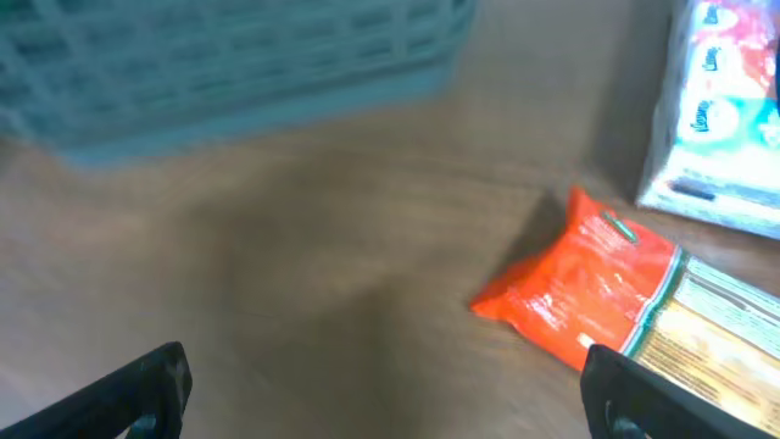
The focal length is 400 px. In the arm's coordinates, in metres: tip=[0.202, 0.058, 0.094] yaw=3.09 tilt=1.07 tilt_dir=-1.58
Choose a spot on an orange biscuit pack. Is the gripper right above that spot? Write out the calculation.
Orange biscuit pack: pixel (613, 290)
Where the gripper would land: (403, 433)
Gap right in the picture: about 0.097 m
Gap up in the picture: about 0.052 m
Picture right, in the arm's axes = (cos(yaw), sin(yaw)) = (cos(3.09), sin(3.09)) = (-0.999, 0.052)
Picture up, in the arm's axes = (-sin(yaw), cos(yaw)) = (-0.052, -0.999)
Move = gap right * picture right + gap up * picture up = 0.097 * (-0.999, 0.052) + 0.052 * (-0.052, -0.999) = (-0.100, -0.047) m
New position = tip + move = (0.202, 0.058) + (-0.100, -0.047) = (0.102, 0.011) m
Length of the move = sqrt((-0.100)^2 + (-0.047)^2) = 0.110 m
Lined up (within 0.02 m)? 0.110 >= 0.02, so no
